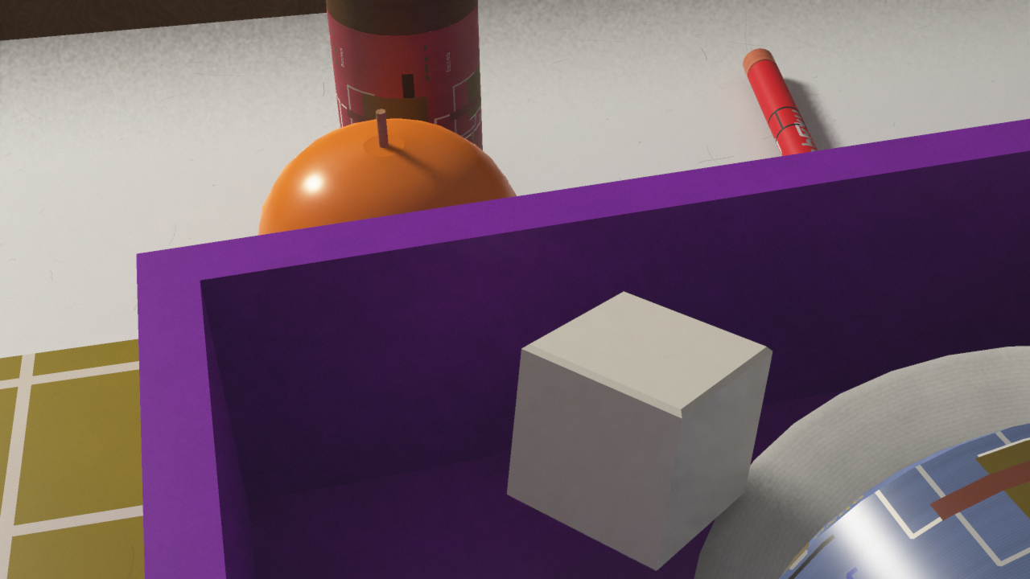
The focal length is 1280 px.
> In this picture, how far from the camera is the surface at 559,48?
0.513 meters from the camera.
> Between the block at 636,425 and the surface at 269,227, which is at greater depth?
The surface at 269,227 sits farther back.
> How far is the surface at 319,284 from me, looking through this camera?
The depth is 0.287 meters.
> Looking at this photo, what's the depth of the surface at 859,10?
I'd say 0.536 meters.
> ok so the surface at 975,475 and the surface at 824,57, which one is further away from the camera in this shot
The surface at 824,57 sits farther back.
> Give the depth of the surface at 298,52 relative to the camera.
The surface at 298,52 sits about 0.513 meters away.
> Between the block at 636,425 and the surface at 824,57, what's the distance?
It comes to 0.317 meters.
